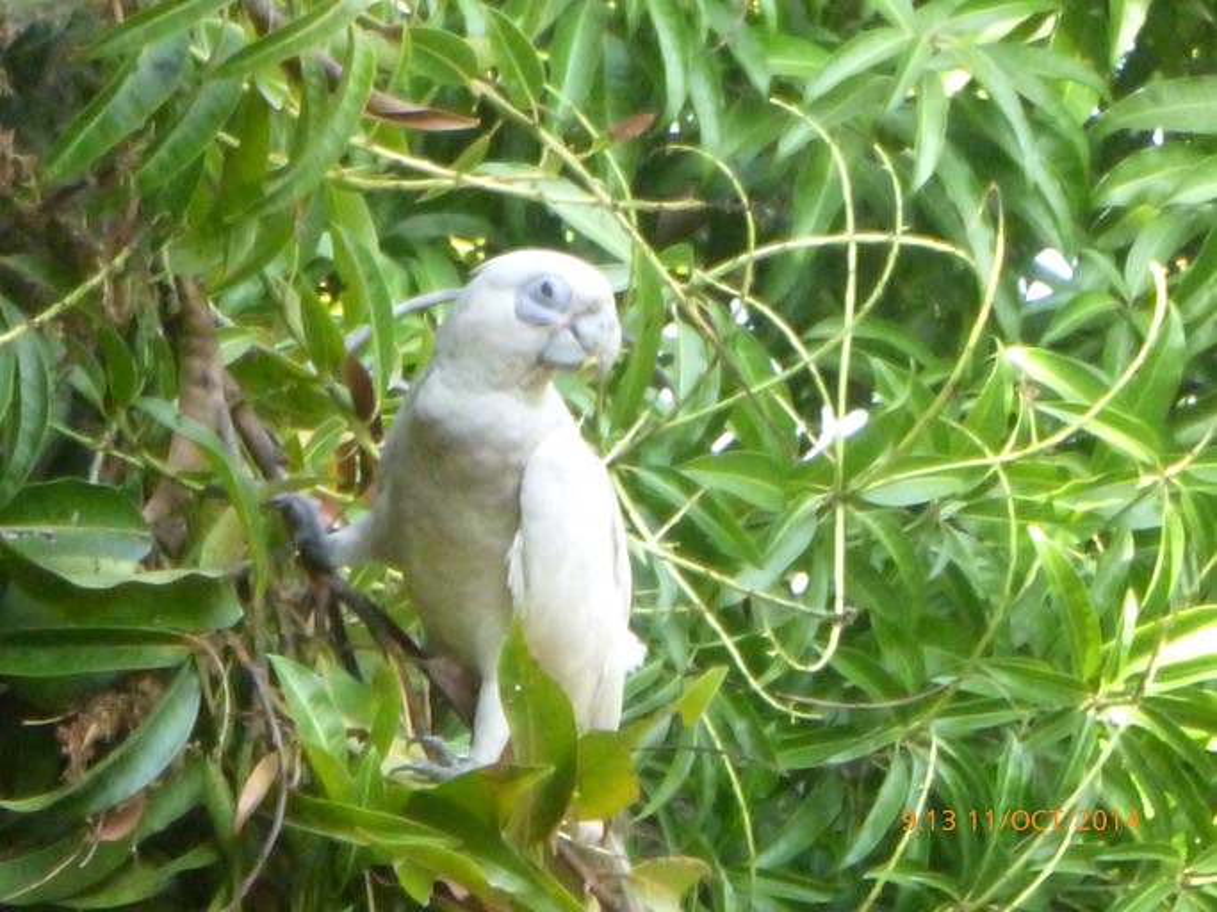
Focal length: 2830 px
Question: What is the length of the green leaf located at [537, 738] at its widest or tallest, whichever is longer (meters)? Tell me briefly.
Answer: It measures roughly 0.09 m.

Question: Verify: width of the white cockatoo located at [510, 492] > 0.3 m? Reply YES or NO.
Answer: NO

Question: For this photo, is the white cockatoo located at [510, 492] or the green leaf located at [537, 738] closer to the camera? Tell me briefly.
Answer: That's the green leaf.

